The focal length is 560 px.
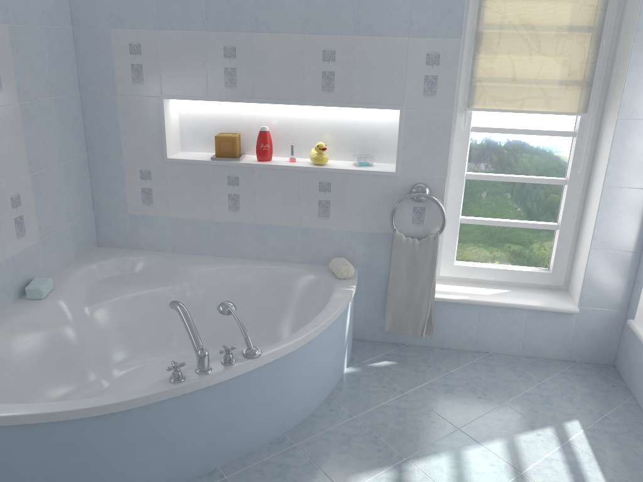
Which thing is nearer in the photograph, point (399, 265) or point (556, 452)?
point (556, 452)

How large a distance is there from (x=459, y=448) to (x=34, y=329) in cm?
197

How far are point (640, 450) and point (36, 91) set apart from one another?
3.20 metres

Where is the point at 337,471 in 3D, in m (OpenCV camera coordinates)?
(0.07, 0.94, 2.26)

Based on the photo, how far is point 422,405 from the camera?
2686mm

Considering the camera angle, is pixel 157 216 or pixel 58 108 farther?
pixel 157 216

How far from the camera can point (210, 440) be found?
2.19m

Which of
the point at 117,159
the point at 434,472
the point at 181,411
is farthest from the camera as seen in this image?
the point at 117,159

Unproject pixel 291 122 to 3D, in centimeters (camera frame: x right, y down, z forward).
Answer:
(-17, -66, 308)

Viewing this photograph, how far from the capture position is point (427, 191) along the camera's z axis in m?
2.89

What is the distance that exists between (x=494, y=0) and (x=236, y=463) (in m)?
2.44

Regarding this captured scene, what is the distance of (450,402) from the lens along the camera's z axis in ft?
8.91

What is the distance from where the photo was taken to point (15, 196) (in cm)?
256

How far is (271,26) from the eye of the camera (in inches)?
108

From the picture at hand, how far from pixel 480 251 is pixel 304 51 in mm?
1471

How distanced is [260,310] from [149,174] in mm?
983

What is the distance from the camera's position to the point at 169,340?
2998mm

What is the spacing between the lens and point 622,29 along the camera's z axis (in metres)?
2.66

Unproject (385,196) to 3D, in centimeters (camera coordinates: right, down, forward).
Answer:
(34, -24, 295)

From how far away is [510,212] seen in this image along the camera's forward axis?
3.08 meters

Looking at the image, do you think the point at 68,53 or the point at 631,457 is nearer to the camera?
the point at 631,457

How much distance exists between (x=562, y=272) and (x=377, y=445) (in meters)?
1.51

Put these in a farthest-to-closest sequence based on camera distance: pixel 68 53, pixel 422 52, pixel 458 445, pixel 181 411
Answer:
1. pixel 68 53
2. pixel 422 52
3. pixel 458 445
4. pixel 181 411
